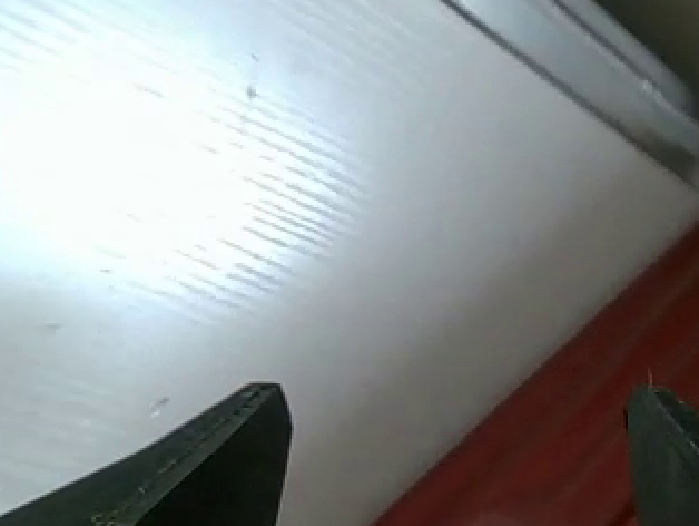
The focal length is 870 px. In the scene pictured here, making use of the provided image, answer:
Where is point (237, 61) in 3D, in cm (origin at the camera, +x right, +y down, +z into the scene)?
(-3.2, -6.0, 27.0)

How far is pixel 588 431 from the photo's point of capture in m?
0.279

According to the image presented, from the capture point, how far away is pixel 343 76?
11.35 inches

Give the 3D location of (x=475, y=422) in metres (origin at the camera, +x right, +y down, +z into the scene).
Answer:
(0.049, 0.062, 0.332)

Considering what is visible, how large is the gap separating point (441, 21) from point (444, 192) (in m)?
0.059

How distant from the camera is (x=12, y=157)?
0.242m

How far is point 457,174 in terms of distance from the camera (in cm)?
31.3

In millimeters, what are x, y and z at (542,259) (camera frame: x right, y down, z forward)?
(76, -1, 339)

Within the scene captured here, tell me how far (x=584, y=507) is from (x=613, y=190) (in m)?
0.161

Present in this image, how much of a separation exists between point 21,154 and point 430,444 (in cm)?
16.9

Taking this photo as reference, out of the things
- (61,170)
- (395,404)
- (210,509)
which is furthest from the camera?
(395,404)

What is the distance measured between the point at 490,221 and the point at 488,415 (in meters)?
0.074

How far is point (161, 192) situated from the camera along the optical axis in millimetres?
262

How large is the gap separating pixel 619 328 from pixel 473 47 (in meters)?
0.120

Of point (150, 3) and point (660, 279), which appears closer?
point (150, 3)

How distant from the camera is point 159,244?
26.3 centimetres

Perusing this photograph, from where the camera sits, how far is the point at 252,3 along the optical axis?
10.63 inches

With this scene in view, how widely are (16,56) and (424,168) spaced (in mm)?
130

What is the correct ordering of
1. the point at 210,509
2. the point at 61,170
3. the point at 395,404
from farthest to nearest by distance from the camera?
1. the point at 395,404
2. the point at 61,170
3. the point at 210,509

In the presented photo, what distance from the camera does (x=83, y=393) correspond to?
0.252 meters

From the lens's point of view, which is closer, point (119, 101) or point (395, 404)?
point (119, 101)

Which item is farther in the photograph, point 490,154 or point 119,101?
point 490,154

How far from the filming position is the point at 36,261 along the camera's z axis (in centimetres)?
24.5
